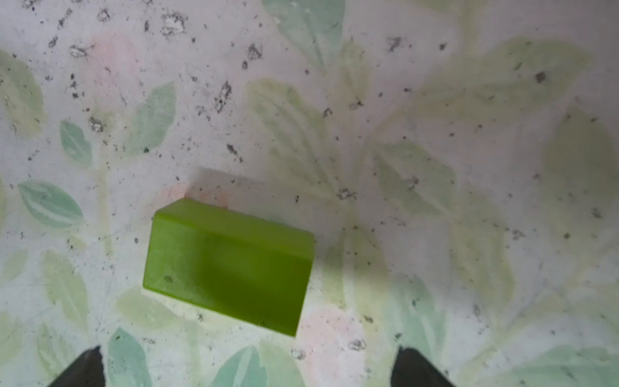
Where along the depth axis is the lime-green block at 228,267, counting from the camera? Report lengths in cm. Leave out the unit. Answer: 12.5
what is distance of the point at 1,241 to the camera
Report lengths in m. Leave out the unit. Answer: 0.155
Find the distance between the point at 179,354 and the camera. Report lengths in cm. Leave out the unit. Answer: 16.2
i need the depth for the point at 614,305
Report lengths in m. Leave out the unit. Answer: 0.154
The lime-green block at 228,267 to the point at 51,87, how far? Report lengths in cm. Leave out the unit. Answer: 11.7
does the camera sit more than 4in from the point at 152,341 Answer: Yes
